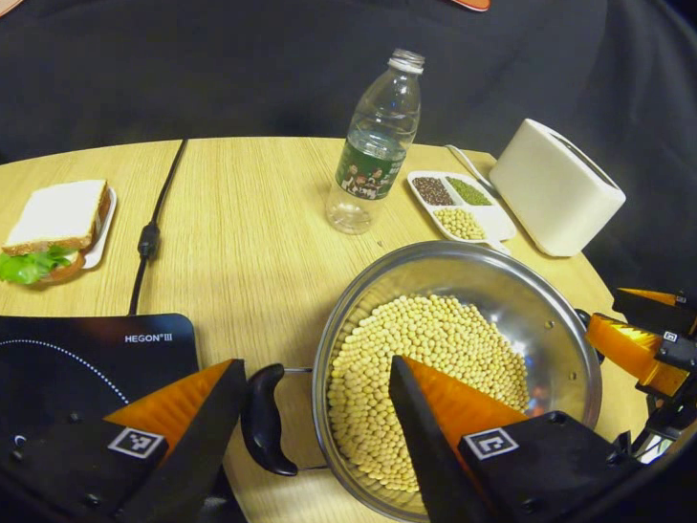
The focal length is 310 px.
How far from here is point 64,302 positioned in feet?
0.603

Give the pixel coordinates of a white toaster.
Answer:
[554,185]

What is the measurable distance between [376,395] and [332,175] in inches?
13.23

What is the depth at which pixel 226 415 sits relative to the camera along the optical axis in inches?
4.38

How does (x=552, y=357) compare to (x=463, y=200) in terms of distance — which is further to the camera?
(x=463, y=200)

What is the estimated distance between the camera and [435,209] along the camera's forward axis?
0.395 metres

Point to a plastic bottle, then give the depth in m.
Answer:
(377, 147), 0.266 m

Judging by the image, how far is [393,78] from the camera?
0.746 feet

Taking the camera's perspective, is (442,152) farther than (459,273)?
Yes

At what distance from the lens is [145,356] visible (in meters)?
0.154

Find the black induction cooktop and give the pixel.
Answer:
[57, 362]

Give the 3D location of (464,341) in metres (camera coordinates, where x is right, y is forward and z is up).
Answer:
(0.112, 0.269, -0.089)

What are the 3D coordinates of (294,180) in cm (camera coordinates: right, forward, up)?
(-7.2, 39.1, 12.5)

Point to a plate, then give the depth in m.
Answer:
(97, 248), 0.218 m

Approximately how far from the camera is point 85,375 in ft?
0.414

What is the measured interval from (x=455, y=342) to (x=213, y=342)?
0.214 m

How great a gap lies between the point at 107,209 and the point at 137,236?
0.194ft

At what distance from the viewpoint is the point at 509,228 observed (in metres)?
0.422

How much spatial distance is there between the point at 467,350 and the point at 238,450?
0.217 metres

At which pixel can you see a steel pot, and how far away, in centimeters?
(549, 324), 26.0 centimeters

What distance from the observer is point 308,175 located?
1.331ft

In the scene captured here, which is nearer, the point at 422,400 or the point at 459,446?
the point at 459,446
